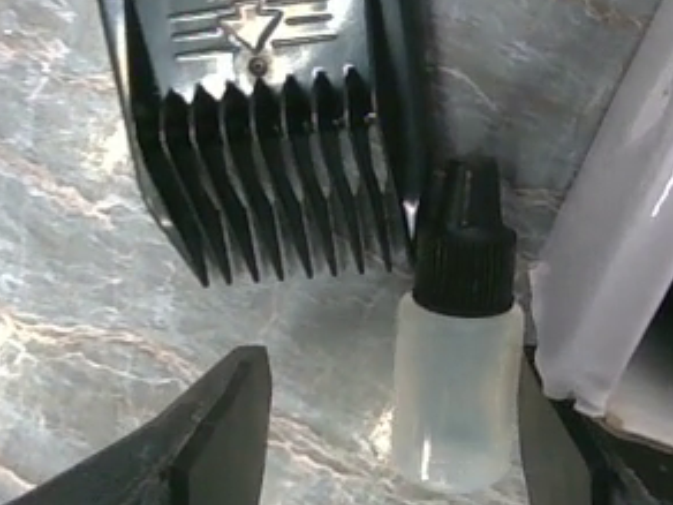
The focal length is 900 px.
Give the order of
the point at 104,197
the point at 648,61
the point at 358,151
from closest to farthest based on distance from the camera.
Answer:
the point at 648,61, the point at 358,151, the point at 104,197

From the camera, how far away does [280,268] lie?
0.156 m

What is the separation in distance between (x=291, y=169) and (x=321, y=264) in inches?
0.78

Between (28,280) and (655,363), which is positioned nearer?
(655,363)

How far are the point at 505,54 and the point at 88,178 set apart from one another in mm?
76

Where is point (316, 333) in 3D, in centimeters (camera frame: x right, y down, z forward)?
(-0.3, 1.4, 16.3)

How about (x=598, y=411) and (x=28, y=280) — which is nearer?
(x=598, y=411)

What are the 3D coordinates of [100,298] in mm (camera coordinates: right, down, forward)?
(-43, 8, 170)

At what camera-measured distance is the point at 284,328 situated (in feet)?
0.537

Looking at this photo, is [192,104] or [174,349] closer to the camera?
[192,104]

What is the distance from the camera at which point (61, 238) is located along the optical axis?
16.7cm

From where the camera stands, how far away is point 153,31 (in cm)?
14.2

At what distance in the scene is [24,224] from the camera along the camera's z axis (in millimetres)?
168

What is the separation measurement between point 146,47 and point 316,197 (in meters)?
0.035

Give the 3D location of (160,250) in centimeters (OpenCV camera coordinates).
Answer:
(-3.1, 0.0, 16.4)

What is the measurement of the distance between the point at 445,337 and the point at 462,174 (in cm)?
2.6

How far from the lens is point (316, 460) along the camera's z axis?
0.171 m

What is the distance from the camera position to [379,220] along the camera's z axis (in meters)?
0.148

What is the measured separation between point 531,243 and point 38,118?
8.8cm

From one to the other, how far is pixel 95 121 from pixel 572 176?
0.082 m

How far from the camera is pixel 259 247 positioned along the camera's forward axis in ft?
0.505

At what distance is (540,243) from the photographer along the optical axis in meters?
0.149

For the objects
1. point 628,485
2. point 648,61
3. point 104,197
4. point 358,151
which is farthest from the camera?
point 104,197
